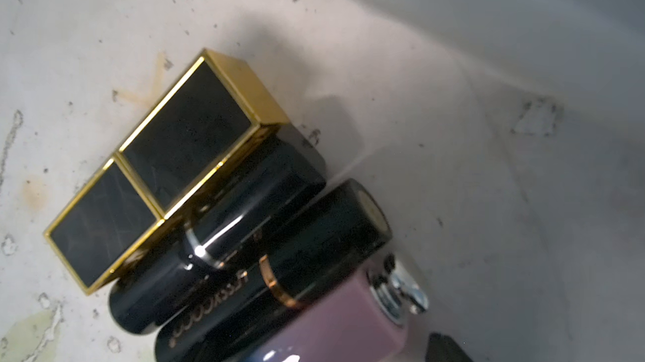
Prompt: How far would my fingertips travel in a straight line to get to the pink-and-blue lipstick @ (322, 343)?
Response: 0.8 cm

